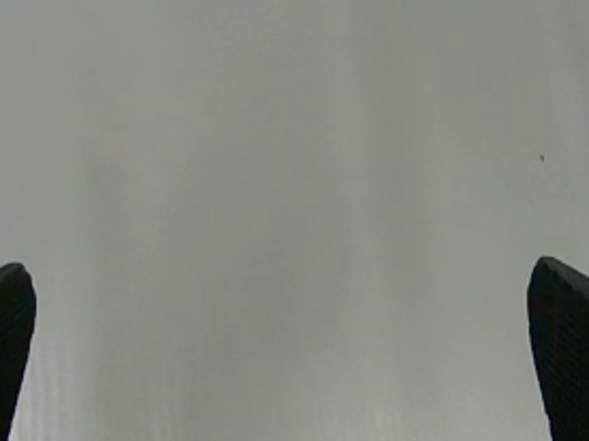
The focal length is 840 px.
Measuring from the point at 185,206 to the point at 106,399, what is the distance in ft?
0.30

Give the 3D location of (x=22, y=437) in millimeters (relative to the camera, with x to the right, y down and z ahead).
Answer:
(-115, 91, 356)

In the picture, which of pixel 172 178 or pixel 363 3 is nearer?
pixel 172 178

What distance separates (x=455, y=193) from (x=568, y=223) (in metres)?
0.06

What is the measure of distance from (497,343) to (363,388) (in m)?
0.07

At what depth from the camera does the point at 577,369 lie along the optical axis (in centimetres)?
12.5

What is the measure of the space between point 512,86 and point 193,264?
18.9 cm

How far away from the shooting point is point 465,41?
1.418 ft

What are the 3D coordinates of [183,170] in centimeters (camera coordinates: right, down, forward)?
(-5.2, -2.4, 38.9)

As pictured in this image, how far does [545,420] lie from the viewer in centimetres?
40.7

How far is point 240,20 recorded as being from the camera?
40.7 centimetres

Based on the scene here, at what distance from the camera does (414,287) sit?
40.4cm

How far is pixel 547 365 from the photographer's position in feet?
0.46

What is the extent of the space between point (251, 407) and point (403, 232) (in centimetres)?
11.0

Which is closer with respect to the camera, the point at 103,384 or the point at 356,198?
the point at 103,384

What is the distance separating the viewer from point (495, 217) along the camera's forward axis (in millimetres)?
419

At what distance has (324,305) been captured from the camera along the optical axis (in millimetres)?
393

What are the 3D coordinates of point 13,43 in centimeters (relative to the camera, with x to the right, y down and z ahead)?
(-13.0, -8.2, 38.1)

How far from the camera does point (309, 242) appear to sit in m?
0.40

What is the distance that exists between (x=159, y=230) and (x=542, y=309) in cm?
26.1
